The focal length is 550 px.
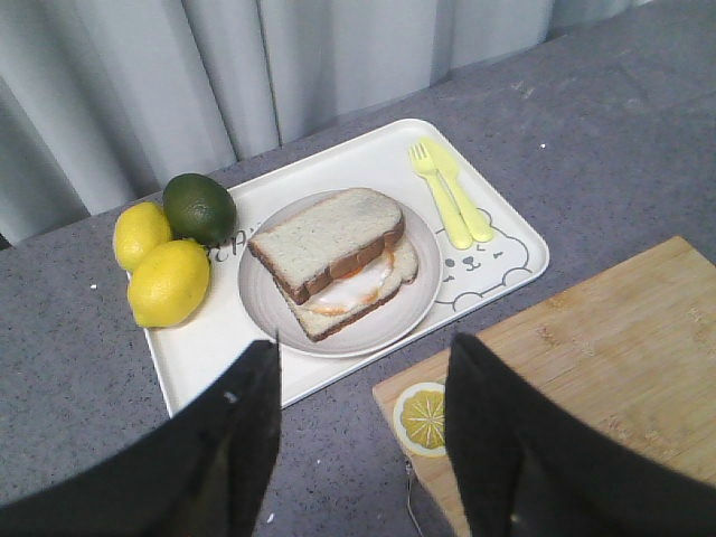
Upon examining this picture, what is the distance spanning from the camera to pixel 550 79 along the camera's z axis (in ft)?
2.325

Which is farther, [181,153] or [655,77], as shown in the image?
[655,77]

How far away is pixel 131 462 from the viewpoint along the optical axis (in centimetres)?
7.1

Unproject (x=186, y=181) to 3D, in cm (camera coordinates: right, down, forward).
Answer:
(-17.3, -6.2, 55.2)

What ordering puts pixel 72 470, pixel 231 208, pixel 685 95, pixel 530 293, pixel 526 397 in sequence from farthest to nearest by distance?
1. pixel 685 95
2. pixel 231 208
3. pixel 530 293
4. pixel 72 470
5. pixel 526 397

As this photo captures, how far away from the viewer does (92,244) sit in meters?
0.598

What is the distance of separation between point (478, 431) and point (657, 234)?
1.730ft

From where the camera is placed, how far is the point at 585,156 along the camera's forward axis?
2.034 feet

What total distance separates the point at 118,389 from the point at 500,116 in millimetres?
514

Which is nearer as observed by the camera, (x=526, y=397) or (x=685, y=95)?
(x=526, y=397)

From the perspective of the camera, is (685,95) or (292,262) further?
(685,95)

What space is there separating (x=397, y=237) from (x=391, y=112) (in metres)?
0.244

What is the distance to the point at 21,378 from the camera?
0.505 metres

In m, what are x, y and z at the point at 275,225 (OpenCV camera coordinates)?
(-0.083, -0.018, 0.547)

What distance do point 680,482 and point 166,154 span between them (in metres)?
0.628

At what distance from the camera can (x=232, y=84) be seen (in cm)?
59.2

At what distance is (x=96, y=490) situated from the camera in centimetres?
6.5

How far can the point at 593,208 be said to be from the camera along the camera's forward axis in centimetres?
57.2

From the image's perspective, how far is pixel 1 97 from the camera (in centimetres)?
52.0

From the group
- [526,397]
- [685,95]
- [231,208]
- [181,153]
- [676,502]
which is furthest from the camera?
[685,95]

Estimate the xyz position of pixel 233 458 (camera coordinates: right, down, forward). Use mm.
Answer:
(-19, 32, 82)

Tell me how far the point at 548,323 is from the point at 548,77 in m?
0.375

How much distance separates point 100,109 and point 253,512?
57.5 cm
